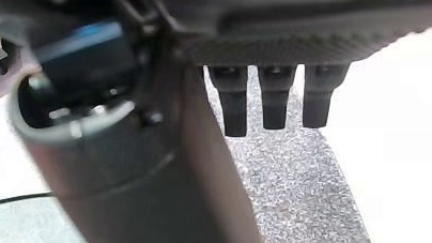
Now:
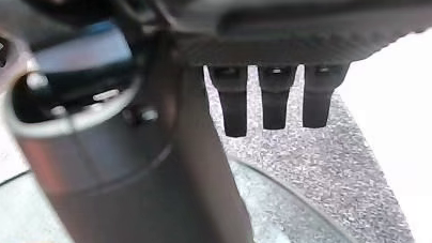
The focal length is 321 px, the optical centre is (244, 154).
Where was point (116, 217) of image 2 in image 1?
on the gripper
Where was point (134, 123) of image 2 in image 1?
on the gripper
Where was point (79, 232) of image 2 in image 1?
on the gripper
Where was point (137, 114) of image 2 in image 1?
on the gripper
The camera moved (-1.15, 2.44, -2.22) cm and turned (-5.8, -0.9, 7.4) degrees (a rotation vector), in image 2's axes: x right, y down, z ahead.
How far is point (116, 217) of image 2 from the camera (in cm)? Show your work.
Match in image 1: it moves with the camera, so can't triangulate
Estimated depth ≈ 5.5 cm
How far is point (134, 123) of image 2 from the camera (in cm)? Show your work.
Match in image 1: it moves with the camera, so can't triangulate
Estimated depth ≈ 5.0 cm
